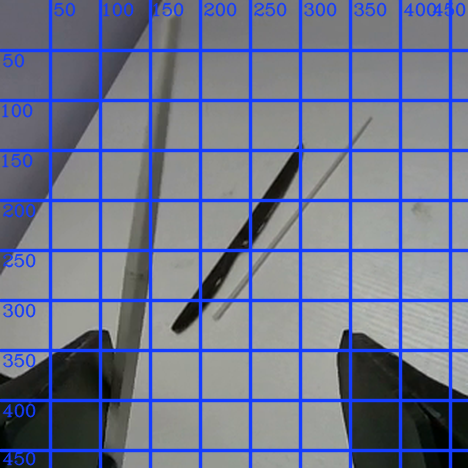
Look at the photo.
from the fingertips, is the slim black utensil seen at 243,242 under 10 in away no
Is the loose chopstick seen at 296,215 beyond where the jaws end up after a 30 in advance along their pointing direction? no
